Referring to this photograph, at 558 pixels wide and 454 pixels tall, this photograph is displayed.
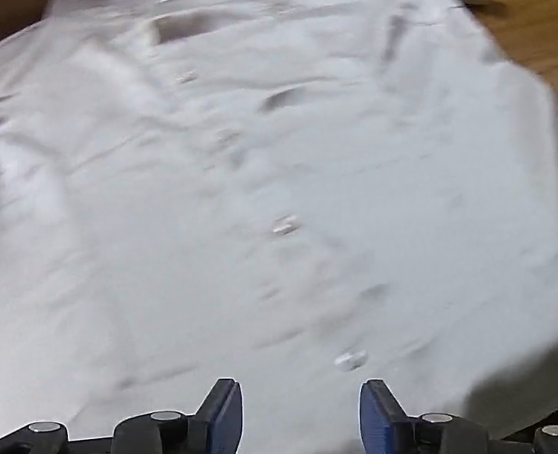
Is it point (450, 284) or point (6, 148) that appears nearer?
point (450, 284)

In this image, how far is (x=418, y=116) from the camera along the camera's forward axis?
40.9cm

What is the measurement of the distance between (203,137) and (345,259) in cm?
15.5

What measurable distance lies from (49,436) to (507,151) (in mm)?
365

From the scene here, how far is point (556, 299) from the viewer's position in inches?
11.59

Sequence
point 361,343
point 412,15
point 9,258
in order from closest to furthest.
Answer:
point 361,343, point 9,258, point 412,15

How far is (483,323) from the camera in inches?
11.41

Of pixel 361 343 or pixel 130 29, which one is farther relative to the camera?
pixel 130 29

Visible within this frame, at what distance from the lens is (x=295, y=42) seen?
1.595 feet

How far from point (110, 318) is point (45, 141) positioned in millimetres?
193

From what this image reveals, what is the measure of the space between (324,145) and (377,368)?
0.175 meters

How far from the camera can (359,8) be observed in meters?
0.518

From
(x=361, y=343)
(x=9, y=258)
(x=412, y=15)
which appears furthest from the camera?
(x=412, y=15)

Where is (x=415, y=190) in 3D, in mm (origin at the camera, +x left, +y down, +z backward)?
(-90, -25, -360)

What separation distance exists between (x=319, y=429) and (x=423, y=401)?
0.055 meters

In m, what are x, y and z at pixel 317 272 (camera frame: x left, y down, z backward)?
(-0.022, 0.026, -0.325)

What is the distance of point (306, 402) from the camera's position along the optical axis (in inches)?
10.78

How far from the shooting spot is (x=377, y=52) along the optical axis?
45.8 cm

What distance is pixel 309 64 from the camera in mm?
459

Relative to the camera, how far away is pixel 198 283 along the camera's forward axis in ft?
1.086

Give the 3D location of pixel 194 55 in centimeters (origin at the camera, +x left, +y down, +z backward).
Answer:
(7.8, -15.6, -48.8)

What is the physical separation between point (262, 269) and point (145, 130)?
16.9 centimetres

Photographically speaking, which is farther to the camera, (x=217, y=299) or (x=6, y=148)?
(x=6, y=148)
